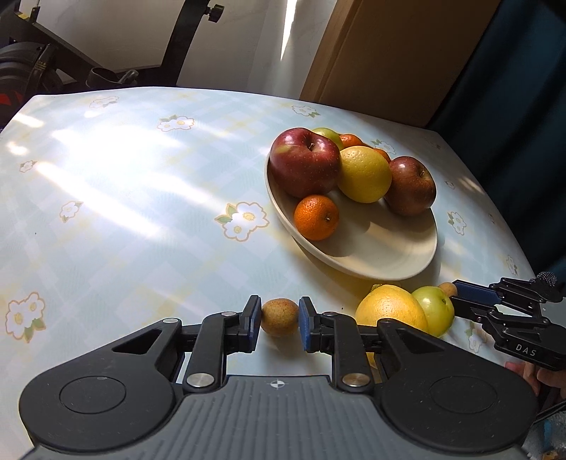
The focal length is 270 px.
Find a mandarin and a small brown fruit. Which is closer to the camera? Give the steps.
Mandarin: at (316, 218), depth ≈ 21.1 cm
Small brown fruit: at (279, 316), depth ≈ 14.6 cm
Comparison: 14.6 < 21.1
Closer: small brown fruit
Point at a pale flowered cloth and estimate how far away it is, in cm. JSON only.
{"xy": [123, 197], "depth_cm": 21.0}
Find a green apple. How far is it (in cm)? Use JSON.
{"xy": [433, 308], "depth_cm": 18.3}
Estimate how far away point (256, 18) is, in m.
0.712
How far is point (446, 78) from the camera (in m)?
0.423
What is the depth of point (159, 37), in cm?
66.8
